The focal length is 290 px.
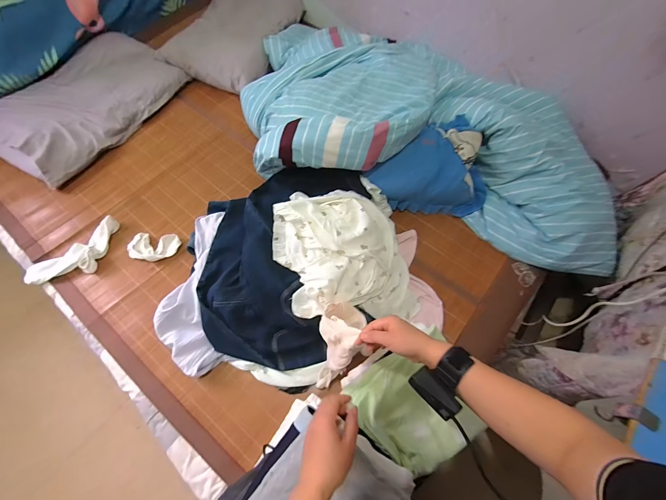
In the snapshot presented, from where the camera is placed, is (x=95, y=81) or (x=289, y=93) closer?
(x=289, y=93)

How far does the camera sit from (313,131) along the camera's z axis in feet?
2.561

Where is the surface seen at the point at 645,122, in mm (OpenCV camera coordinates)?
(960, -392, 886)

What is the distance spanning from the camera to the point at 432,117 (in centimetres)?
94.6

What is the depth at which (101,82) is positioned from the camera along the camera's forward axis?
111.8 centimetres

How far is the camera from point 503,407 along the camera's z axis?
362 mm

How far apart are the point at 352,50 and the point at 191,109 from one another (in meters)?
0.694

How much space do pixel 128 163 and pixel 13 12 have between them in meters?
0.634

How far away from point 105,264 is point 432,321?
3.286 ft

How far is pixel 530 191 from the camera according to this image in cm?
87.6

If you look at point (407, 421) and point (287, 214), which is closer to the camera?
point (407, 421)

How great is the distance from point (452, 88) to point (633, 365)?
891mm

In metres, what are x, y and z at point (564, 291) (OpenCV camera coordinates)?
(0.961, 0.169, 1.196)

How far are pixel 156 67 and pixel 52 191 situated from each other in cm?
61.5

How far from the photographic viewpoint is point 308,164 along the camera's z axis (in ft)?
2.761

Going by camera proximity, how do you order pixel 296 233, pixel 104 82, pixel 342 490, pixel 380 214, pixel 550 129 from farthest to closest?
pixel 104 82 > pixel 550 129 > pixel 380 214 > pixel 296 233 > pixel 342 490

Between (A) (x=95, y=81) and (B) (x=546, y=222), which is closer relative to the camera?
(B) (x=546, y=222)

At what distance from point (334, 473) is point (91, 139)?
1297mm

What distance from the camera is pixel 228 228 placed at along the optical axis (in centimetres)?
81.4

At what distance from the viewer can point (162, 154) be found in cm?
109.3

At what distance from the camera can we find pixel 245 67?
1.225 m

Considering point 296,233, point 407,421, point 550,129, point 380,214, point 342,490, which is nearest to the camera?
point 342,490

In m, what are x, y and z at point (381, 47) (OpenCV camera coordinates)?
(0.172, -0.714, 1.019)
